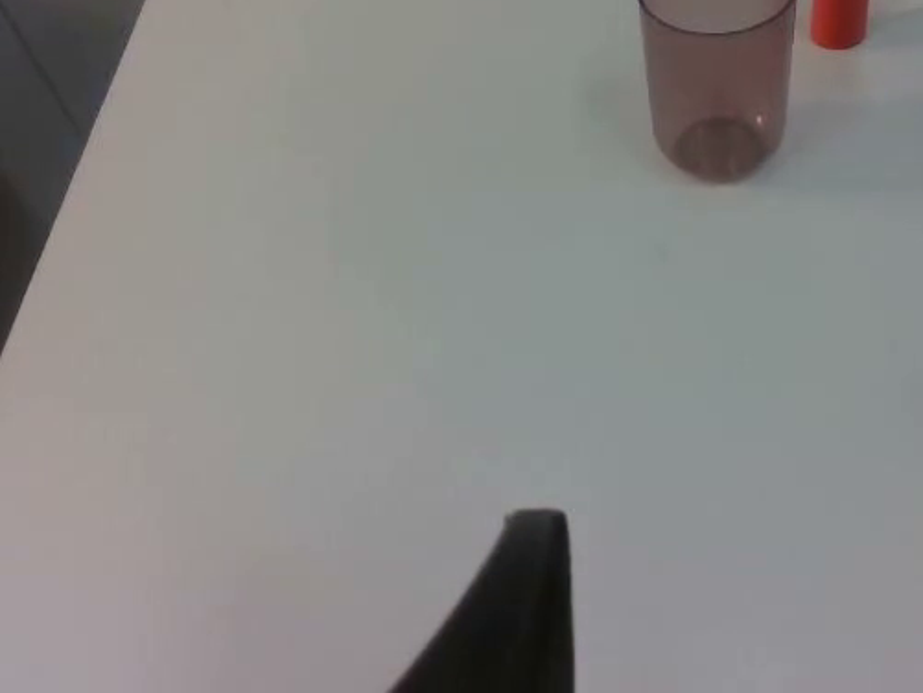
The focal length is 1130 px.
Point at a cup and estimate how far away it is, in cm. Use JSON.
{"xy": [717, 58], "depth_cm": 48.1}
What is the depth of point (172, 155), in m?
0.59
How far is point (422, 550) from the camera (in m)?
0.43
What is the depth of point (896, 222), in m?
0.52
